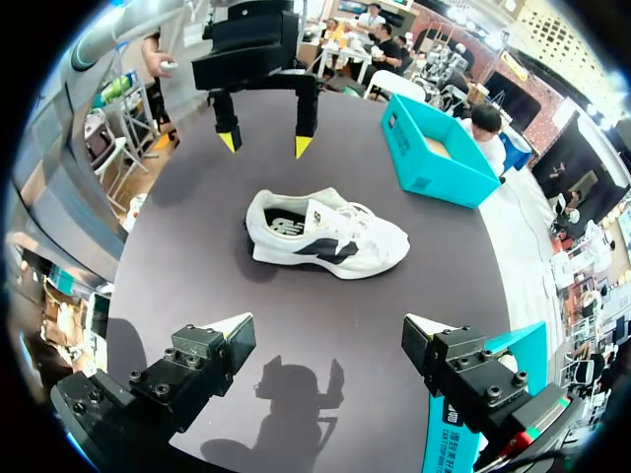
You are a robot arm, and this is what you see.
farther target (the spot at pixel (437, 263), the spot at pixel (338, 326)): the spot at pixel (437, 263)
the spot at pixel (184, 287) distance to camera: 0.29 m
range to the spot at pixel (262, 322): 0.30 m
the spot at pixel (302, 306) distance from the spot at pixel (262, 322): 0.07 m
